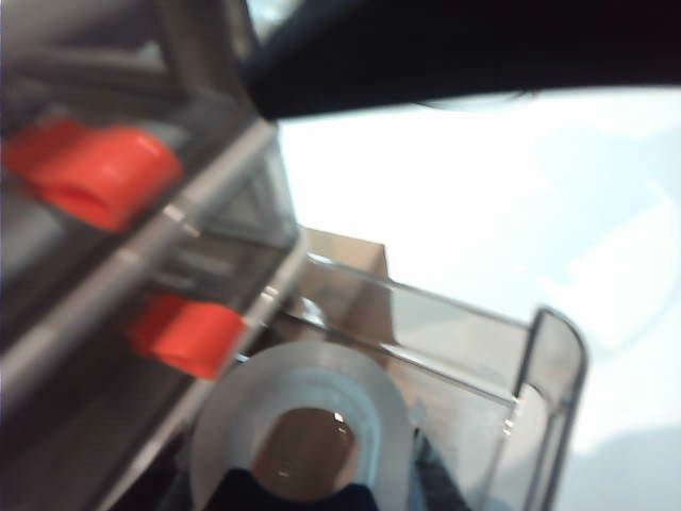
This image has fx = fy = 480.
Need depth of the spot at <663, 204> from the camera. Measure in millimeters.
Close to 357 mm.

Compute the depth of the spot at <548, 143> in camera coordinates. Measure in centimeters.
About 43 cm from the camera.

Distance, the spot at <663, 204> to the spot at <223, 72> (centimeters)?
My estimate is 35 cm.

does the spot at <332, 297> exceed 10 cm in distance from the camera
Yes

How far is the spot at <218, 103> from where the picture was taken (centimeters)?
Its depth is about 13 cm.

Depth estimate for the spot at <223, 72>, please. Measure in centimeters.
About 12 cm from the camera.

